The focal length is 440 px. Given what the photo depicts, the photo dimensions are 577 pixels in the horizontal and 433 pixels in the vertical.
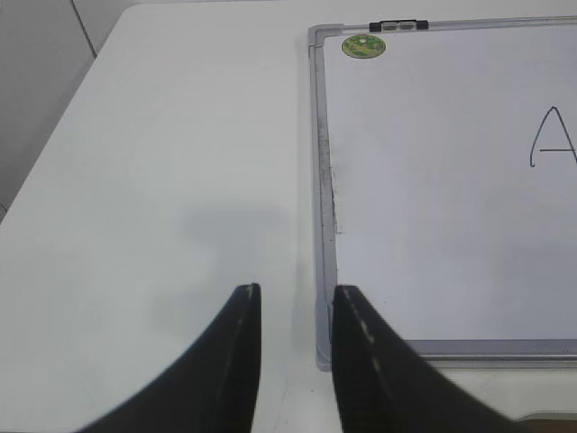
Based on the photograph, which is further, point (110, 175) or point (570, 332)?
point (110, 175)

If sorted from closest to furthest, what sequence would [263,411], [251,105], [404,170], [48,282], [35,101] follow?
[263,411] < [48,282] < [404,170] < [251,105] < [35,101]

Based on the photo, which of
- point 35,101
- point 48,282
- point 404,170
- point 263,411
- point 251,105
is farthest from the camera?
point 35,101

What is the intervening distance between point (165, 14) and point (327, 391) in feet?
1.84

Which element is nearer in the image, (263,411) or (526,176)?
(263,411)

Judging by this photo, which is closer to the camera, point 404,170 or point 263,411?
point 263,411

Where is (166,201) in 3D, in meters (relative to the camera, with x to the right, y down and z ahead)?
(-0.117, -0.001, 0.423)

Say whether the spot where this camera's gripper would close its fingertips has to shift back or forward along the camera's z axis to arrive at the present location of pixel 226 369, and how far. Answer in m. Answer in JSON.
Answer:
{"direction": "back", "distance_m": 0.043}

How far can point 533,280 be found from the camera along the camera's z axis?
13.64 inches

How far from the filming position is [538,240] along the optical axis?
1.207 feet

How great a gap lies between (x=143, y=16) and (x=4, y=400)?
52.2cm

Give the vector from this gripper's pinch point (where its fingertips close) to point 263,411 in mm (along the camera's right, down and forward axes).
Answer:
(-20, 106, 182)

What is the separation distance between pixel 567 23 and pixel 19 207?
26.10 inches

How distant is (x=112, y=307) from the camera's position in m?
0.36

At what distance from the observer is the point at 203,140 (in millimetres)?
473

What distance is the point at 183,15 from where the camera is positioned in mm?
637

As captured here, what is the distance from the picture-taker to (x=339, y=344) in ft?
0.35

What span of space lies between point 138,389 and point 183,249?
117 mm

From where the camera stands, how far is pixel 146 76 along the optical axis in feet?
1.81

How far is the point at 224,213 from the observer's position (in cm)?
41.0

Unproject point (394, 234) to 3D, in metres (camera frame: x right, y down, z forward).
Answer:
(0.091, 0.027, 0.381)

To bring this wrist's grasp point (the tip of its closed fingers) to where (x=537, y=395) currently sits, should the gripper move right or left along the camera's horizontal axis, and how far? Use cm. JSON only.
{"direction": "right", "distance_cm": 16.4}

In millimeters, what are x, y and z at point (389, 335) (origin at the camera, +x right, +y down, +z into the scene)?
(21, 27, 91)

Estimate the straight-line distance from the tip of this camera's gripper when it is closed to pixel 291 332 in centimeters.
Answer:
22.4

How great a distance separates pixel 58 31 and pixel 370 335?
2.564ft

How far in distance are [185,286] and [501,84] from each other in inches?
15.68

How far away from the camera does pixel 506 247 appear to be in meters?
0.37
